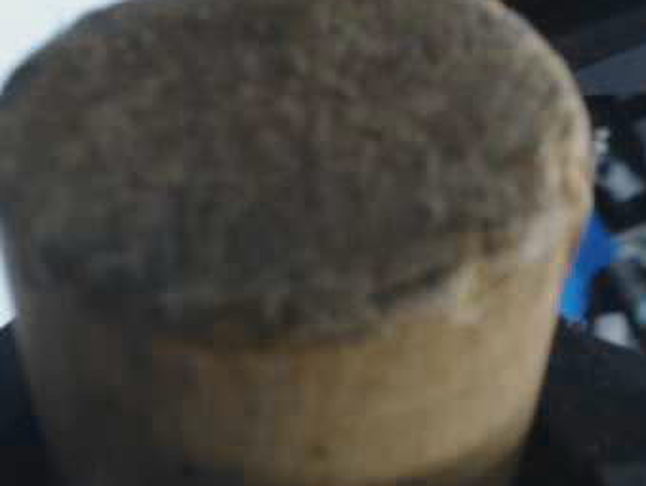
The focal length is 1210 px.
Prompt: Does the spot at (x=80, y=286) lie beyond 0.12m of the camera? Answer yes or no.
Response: no

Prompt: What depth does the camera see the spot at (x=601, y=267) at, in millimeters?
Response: 838

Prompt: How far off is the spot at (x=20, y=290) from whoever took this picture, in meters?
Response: 0.078

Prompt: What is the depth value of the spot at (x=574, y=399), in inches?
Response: 4.4

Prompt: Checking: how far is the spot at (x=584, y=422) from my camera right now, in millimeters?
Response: 107

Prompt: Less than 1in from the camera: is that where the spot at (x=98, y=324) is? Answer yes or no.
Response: no

